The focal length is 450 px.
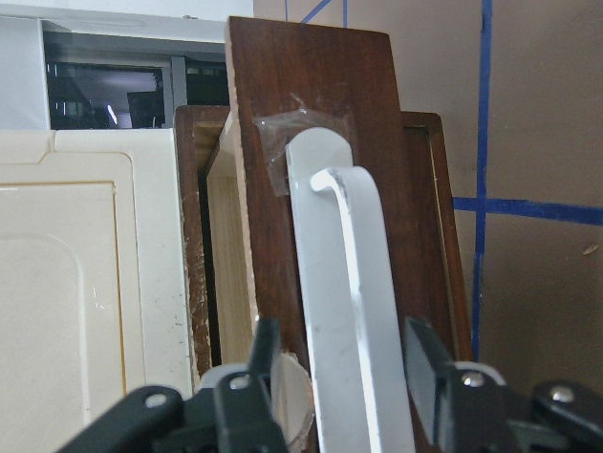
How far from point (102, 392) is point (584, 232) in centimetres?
29.2

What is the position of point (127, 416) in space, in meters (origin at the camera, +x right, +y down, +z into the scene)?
(-0.037, 0.040, 0.096)

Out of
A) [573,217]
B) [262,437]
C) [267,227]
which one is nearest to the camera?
[262,437]

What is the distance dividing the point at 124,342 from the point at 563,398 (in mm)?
245

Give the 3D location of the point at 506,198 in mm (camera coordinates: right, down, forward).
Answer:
(138, -19, 297)

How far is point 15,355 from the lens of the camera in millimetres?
259

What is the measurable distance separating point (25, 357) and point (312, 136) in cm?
21.3

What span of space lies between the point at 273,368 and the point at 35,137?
0.761ft

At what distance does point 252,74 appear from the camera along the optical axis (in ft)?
0.613

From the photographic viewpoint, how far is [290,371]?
0.574 feet

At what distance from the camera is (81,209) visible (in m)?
0.277

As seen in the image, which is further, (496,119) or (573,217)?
(496,119)

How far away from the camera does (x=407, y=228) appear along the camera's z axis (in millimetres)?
200

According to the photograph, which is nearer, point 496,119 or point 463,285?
point 496,119

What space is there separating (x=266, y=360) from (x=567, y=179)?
216 mm

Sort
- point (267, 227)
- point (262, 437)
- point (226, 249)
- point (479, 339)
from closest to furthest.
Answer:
point (262, 437)
point (267, 227)
point (226, 249)
point (479, 339)

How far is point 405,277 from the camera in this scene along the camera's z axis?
7.73 inches

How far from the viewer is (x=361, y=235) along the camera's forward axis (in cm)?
15.2

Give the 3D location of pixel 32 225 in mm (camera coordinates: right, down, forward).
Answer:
(-160, -1, 268)

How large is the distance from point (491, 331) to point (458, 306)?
3.0cm

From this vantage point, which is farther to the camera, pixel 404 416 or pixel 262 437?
pixel 404 416

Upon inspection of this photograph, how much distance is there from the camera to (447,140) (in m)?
0.351

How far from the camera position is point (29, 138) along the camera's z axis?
0.896 ft
